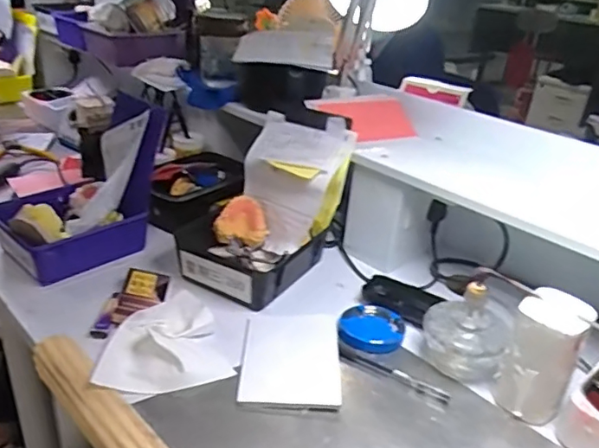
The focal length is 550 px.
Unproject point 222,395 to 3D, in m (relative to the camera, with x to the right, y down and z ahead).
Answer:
(-0.080, 0.177, 0.560)

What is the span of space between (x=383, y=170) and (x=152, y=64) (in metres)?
0.56

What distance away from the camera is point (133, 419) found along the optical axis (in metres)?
0.52

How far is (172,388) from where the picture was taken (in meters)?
0.56

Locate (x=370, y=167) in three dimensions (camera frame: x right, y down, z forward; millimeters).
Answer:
(96, -77, 750)

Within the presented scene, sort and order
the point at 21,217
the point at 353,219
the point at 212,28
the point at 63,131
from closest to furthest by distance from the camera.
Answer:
the point at 21,217 → the point at 353,219 → the point at 212,28 → the point at 63,131

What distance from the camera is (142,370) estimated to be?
0.58 metres

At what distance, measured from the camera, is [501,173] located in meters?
0.75

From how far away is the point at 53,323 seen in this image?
0.64m

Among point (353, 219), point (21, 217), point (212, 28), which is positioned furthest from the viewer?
point (212, 28)

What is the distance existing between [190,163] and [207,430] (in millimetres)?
481

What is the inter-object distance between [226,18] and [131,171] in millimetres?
346

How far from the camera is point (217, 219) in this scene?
769 millimetres

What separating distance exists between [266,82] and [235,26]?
0.14 meters

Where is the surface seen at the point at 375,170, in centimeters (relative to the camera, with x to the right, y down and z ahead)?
(10.3, -7.2, 75.0)

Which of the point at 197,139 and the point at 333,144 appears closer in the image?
the point at 333,144

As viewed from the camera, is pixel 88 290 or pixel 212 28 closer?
pixel 88 290

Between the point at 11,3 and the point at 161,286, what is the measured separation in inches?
38.45

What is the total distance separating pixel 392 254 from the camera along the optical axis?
0.80m

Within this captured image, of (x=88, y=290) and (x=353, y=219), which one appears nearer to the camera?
(x=88, y=290)

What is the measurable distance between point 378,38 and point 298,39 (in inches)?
30.16

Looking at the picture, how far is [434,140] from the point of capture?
0.82 metres

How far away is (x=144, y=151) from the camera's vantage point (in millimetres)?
756
